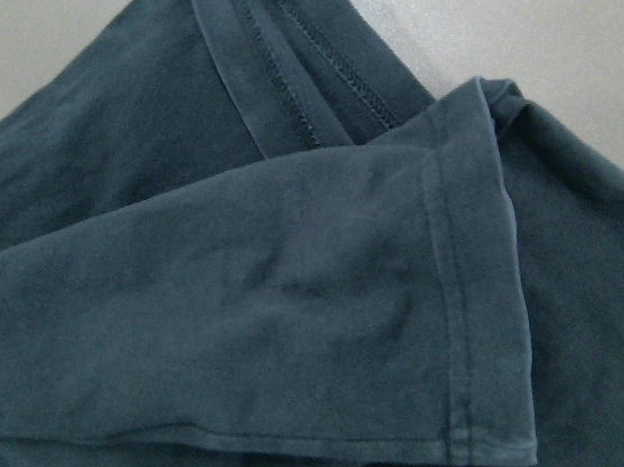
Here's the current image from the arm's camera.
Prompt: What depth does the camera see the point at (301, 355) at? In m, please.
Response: Roughly 0.167 meters

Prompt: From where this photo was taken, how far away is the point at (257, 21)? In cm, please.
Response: Roughly 20.2 centimeters

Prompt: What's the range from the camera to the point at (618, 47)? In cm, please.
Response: Roughly 19.8 centimeters

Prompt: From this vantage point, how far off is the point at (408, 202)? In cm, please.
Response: Roughly 16.4 centimeters

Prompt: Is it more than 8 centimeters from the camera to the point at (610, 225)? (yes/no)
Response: Yes

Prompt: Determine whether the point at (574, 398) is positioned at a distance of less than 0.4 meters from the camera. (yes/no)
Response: Yes

